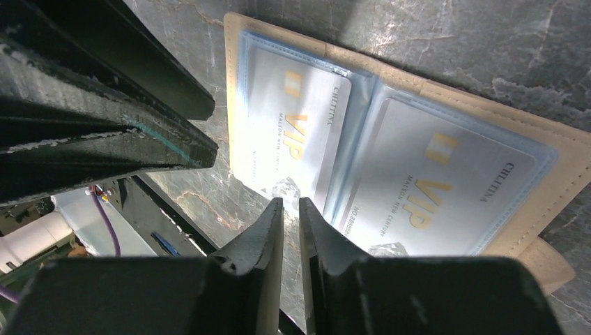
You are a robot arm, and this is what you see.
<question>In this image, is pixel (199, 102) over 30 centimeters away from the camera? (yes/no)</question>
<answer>No.</answer>
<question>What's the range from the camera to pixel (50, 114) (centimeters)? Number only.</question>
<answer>8.9</answer>
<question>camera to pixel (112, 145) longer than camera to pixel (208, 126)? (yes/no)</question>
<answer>No.</answer>
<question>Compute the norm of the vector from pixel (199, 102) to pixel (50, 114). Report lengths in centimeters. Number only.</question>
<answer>6.3</answer>
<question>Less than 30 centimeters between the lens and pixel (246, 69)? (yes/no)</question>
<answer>Yes.</answer>
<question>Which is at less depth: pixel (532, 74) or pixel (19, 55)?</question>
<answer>pixel (19, 55)</answer>
